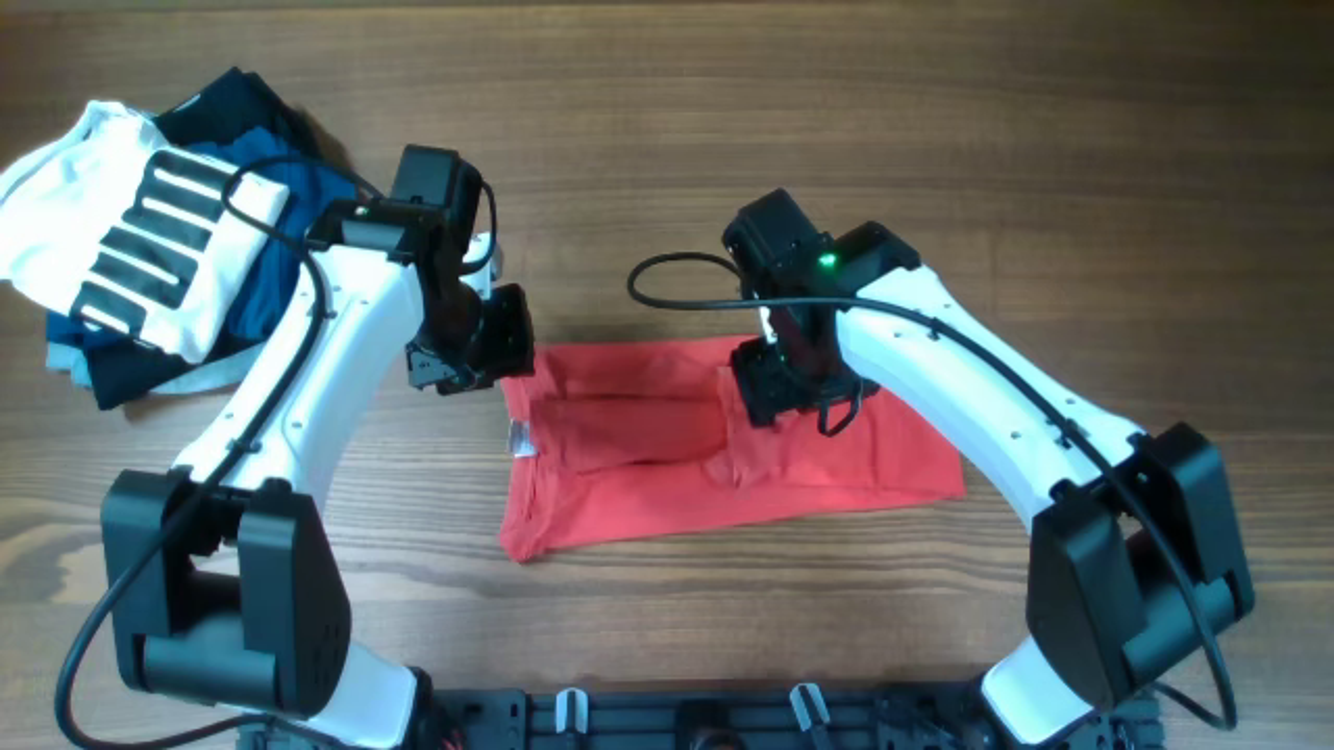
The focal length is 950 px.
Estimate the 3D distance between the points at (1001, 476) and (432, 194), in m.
0.41
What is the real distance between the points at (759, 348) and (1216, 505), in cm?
37.7
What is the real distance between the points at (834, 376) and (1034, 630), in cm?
25.8
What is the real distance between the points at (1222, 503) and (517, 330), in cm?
48.8
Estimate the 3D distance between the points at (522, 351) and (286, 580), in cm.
33.4
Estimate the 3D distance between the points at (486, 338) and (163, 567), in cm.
33.1
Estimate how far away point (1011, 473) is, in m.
0.48
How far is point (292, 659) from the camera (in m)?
0.44
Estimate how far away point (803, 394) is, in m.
0.75
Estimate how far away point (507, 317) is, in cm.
74.7
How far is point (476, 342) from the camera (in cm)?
71.6
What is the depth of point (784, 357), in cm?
71.7
